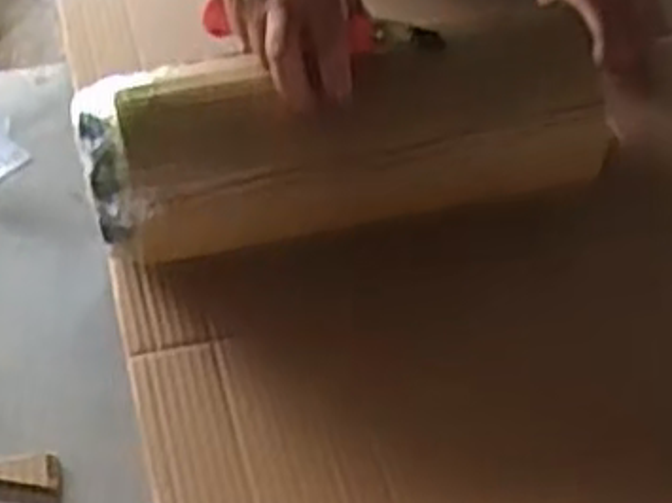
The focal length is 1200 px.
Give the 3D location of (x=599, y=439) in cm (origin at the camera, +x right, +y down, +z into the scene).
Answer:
(18.2, 13.0, 83.0)

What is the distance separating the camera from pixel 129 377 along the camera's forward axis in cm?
83.2

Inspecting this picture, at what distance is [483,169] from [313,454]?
0.758 ft

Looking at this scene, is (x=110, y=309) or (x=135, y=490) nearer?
(x=135, y=490)

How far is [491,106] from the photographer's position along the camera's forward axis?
2.710 ft

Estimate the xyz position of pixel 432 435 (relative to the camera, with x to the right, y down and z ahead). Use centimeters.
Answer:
(6.6, 12.6, 82.0)

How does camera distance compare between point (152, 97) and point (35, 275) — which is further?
point (35, 275)

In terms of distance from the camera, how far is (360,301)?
88.6 centimetres

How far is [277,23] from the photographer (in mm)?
804

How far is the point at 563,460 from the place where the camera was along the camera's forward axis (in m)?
0.816

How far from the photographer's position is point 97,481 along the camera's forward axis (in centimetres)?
77.7

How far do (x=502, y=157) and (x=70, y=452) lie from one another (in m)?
0.356

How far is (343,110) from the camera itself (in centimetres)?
81.9

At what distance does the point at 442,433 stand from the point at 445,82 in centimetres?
24.0

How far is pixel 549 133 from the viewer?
0.848 meters

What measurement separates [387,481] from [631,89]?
1.483 feet

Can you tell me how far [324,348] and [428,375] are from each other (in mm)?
77

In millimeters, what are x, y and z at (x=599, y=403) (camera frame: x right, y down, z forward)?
(187, 109, 854)

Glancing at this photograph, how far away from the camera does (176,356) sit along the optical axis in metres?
0.841

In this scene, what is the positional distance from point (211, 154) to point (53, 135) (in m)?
0.216
